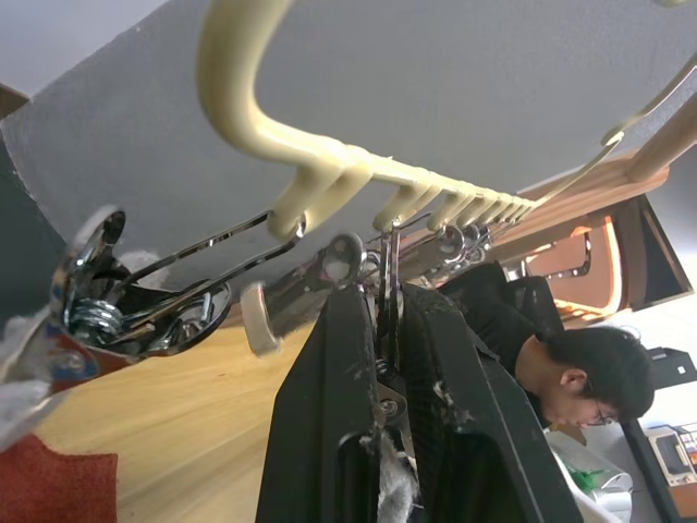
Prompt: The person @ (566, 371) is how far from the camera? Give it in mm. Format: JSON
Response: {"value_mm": 848}

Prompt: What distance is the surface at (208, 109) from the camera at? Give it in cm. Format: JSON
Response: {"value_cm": 6.6}

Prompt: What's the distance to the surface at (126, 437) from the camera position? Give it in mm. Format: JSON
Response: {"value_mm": 285}

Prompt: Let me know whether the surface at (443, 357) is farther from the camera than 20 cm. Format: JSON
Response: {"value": false}

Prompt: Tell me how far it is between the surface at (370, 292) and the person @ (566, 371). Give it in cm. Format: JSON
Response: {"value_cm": 90.5}

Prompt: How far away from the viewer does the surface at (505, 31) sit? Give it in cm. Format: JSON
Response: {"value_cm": 73.6}

